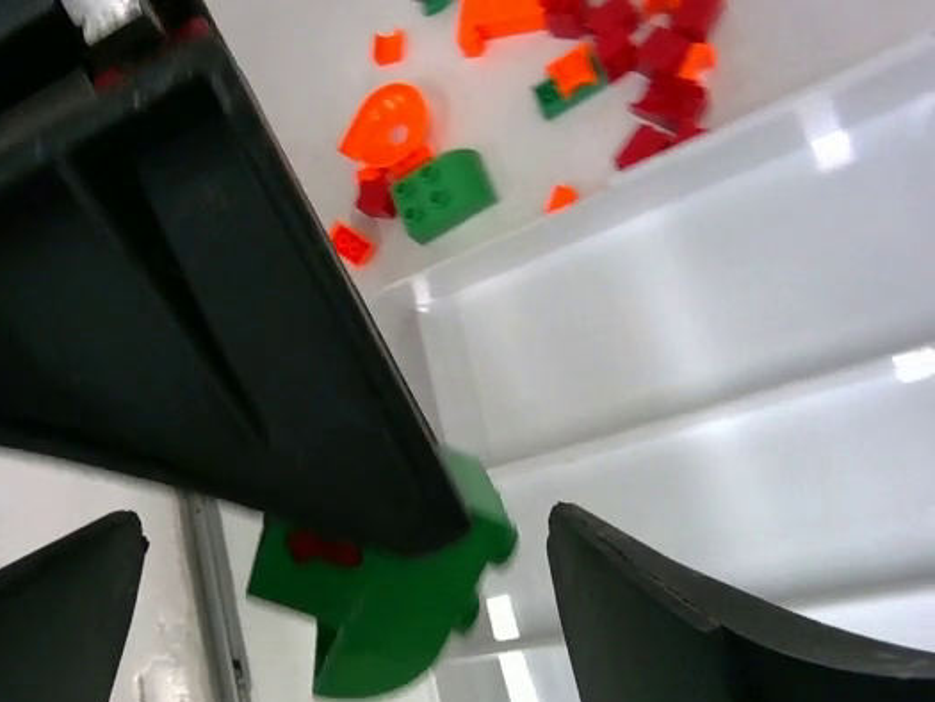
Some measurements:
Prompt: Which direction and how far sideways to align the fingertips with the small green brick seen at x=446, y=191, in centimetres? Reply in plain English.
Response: Just about 4.6 cm to the right.

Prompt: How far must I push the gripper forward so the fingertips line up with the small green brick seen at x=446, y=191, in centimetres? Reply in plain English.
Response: That'd be 24.6 cm.

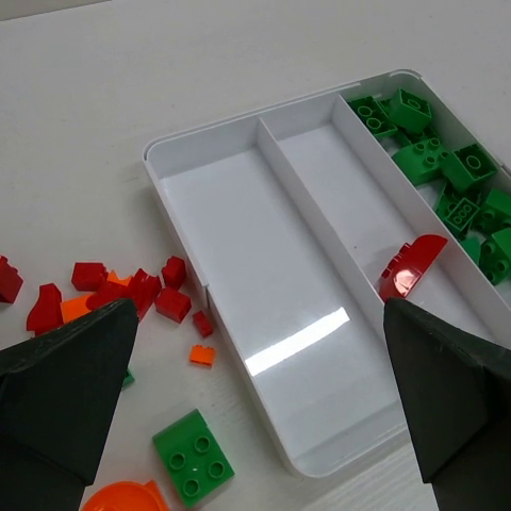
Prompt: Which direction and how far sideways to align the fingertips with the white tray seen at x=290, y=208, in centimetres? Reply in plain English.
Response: Just about 2.0 cm to the right.

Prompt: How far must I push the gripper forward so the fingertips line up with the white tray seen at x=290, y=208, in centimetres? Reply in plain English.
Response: That'd be 17.4 cm.

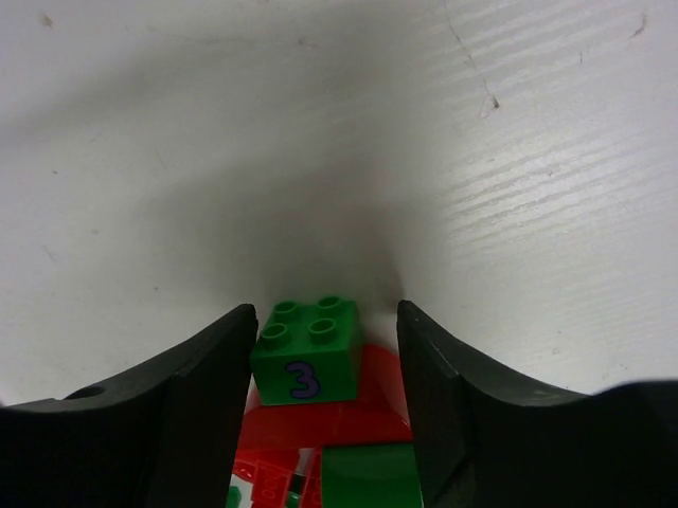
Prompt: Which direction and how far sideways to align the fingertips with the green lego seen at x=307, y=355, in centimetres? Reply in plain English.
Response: Just about 0.5 cm to the left.

